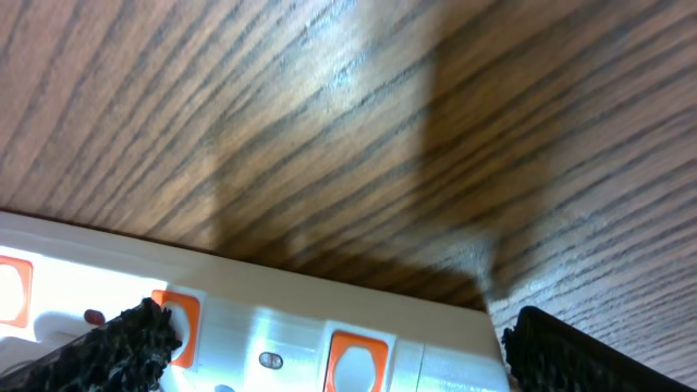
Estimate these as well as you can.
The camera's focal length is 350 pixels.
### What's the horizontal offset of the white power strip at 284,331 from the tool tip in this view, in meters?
Left 0.016 m

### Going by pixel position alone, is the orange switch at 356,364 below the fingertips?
Yes

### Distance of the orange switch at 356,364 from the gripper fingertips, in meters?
0.011 m

